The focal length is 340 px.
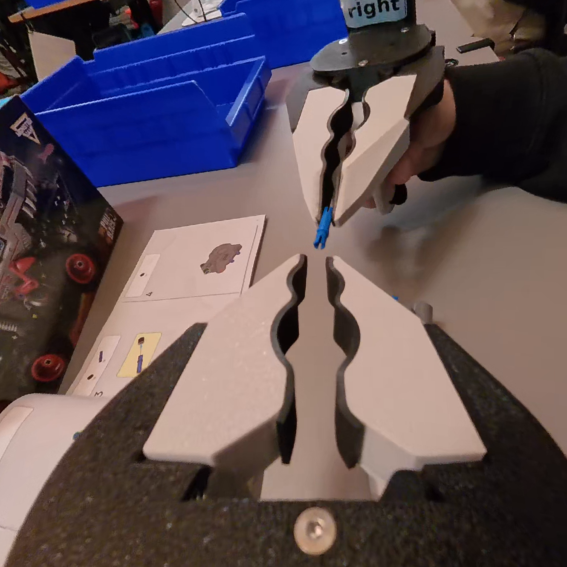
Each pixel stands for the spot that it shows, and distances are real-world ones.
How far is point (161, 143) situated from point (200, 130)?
0.186 feet

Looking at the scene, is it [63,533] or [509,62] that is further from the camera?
[509,62]

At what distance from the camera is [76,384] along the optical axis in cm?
27.7

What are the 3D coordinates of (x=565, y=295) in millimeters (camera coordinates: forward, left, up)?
(205, -185, -8)

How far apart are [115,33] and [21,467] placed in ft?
12.775

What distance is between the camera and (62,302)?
0.307m

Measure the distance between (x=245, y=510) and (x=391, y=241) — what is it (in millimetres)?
259

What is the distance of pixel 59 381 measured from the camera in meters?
0.286

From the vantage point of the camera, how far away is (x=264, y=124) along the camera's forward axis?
489 millimetres

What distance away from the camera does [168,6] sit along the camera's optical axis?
3569 mm

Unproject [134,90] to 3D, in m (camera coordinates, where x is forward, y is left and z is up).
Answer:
(0.578, 0.226, 0.301)

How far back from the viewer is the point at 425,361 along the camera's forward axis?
80 millimetres

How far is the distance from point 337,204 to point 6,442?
234 millimetres

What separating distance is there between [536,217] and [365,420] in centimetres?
27.1

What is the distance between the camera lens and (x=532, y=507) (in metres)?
0.051

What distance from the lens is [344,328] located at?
10.0 cm

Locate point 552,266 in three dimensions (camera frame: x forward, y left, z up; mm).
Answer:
(221, -189, 12)

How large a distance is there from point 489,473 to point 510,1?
3.808 ft

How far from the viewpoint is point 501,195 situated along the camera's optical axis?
277 millimetres

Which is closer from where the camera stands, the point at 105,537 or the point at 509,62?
the point at 105,537
